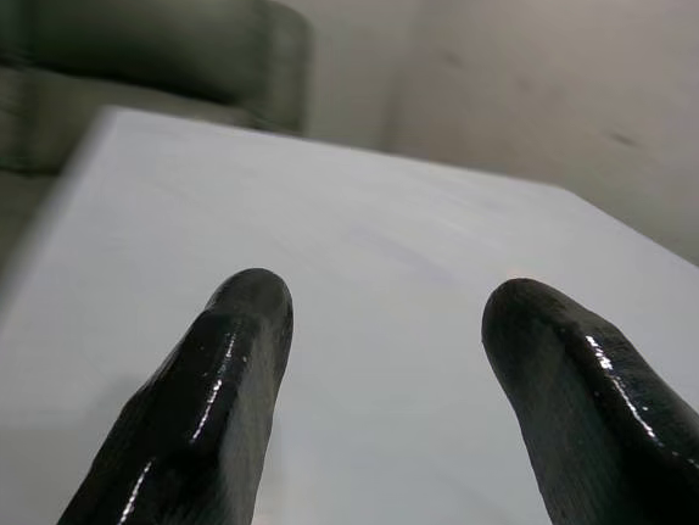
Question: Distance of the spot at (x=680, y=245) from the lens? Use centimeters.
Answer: 82.3 cm.

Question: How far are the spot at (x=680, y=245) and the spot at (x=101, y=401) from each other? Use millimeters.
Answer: 915 mm.

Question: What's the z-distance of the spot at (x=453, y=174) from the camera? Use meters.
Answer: 0.765 m.

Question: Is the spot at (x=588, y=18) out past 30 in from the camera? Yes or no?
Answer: Yes.

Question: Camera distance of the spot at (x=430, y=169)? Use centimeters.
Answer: 76.0 cm.

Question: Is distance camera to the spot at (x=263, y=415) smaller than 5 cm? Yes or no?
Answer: No.

